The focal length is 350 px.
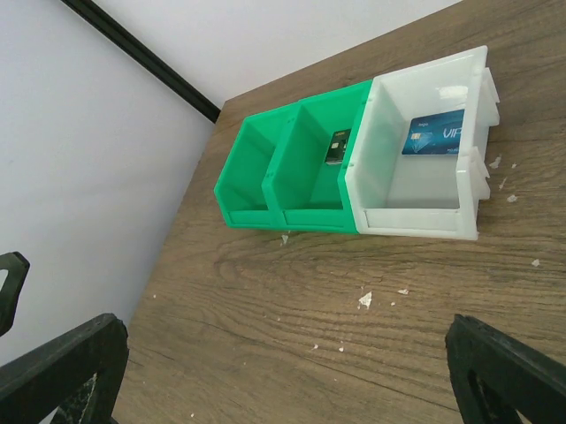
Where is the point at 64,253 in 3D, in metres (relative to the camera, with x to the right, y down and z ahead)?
(-0.416, 0.081, 0.655)

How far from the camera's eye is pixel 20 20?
0.62 metres

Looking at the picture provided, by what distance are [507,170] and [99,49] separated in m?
0.78

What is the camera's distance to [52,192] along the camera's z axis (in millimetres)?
647

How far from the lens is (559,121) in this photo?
0.33m

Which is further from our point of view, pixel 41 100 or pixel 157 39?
pixel 157 39

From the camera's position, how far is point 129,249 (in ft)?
2.44

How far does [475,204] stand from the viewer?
300 millimetres

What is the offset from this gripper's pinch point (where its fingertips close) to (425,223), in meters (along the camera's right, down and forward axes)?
(0.136, -0.024, 0.231)

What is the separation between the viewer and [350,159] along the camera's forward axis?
1.221 ft

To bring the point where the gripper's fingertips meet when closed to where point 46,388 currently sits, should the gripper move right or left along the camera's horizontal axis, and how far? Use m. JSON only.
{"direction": "left", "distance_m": 0.046}

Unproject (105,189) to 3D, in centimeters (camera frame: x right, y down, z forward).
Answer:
(-36.7, -4.7, 71.7)

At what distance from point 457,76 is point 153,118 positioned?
0.66 m

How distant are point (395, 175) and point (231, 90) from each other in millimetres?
550

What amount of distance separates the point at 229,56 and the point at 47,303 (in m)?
0.60

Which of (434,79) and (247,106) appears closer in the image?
(434,79)

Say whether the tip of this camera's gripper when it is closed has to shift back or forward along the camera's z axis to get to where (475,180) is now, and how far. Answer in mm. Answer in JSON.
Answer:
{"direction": "forward", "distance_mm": 201}

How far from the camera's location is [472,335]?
0.08m

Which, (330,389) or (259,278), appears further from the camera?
(259,278)

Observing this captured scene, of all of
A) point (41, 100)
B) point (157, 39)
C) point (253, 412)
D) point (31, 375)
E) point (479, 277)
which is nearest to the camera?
point (31, 375)

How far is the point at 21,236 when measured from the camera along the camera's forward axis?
60.9 centimetres

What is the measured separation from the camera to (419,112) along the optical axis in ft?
1.39

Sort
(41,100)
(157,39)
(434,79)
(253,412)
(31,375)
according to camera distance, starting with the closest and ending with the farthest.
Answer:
(31,375) → (434,79) → (253,412) → (41,100) → (157,39)

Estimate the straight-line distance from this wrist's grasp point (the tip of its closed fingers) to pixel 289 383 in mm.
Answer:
333

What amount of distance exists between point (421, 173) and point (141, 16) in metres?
0.64

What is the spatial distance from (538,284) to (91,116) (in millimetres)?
777

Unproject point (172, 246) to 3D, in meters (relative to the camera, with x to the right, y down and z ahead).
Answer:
(-0.223, 0.072, 0.706)
